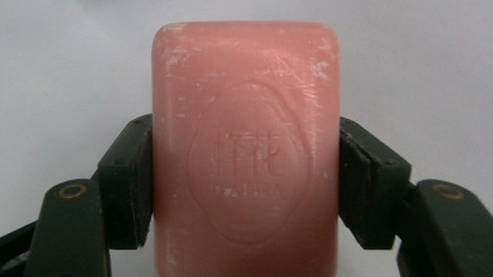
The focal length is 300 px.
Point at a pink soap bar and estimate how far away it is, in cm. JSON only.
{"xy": [245, 75], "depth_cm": 7.6}
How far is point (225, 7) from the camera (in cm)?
14.1
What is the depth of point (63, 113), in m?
0.141
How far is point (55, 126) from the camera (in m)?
0.140
